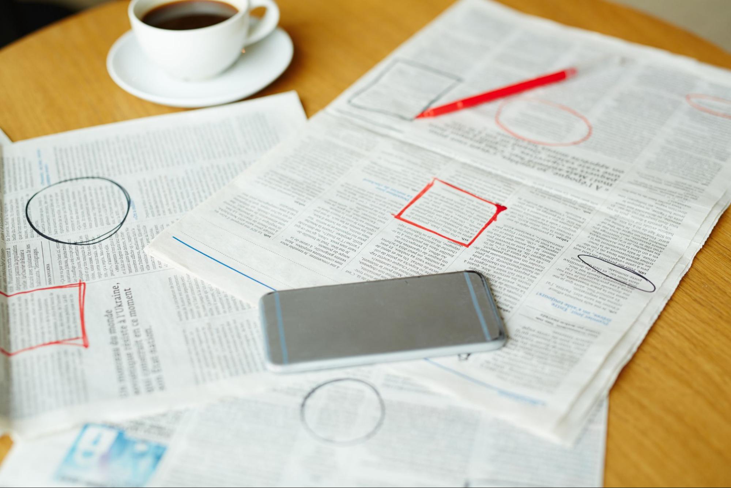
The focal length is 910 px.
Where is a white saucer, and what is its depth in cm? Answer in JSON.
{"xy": [206, 90], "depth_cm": 72.3}
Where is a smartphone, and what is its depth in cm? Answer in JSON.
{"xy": [379, 321], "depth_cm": 53.6}
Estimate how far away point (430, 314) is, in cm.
54.1
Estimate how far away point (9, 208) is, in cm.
62.6
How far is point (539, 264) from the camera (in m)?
0.584
